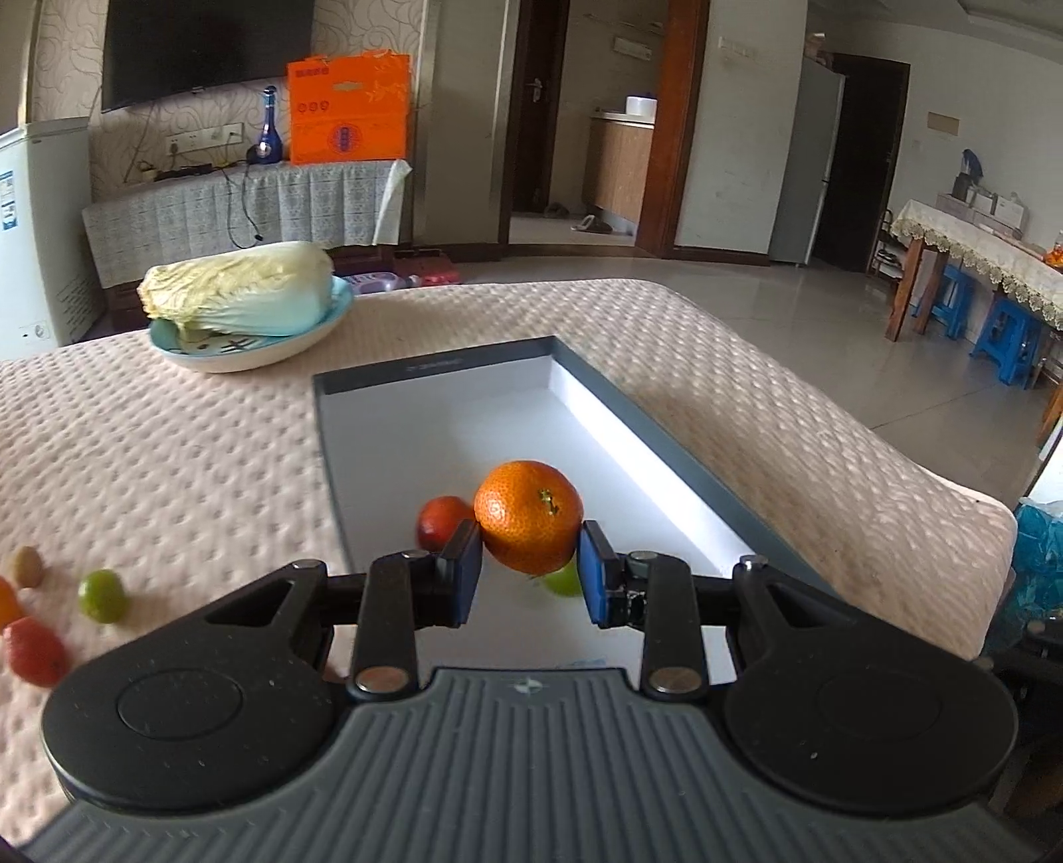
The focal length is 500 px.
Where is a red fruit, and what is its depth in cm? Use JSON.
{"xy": [440, 516], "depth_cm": 21.6}
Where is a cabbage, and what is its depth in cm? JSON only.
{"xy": [274, 289], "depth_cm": 36.3}
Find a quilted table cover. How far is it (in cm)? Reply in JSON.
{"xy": [164, 474], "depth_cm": 25.2}
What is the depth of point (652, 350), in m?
0.452
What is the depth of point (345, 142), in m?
1.382
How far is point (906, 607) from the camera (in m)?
0.206
